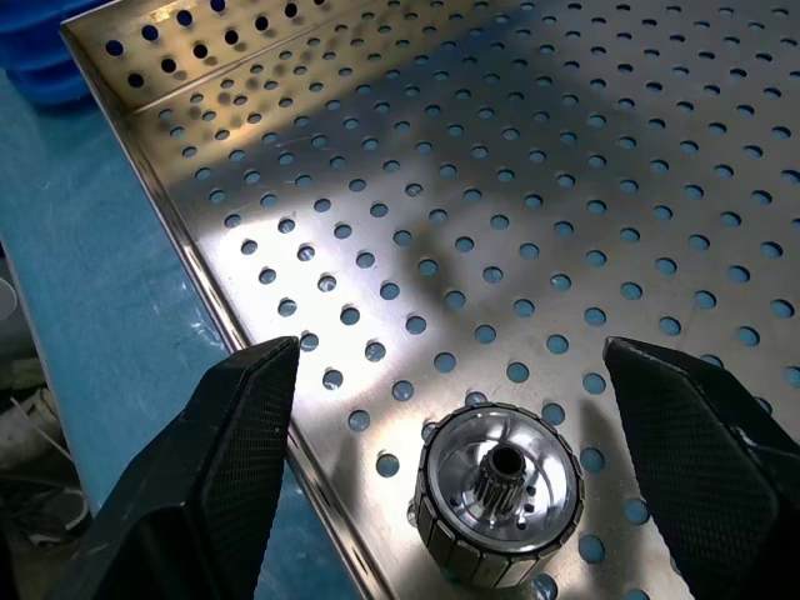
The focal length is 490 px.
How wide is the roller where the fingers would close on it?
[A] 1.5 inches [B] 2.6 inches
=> [A]
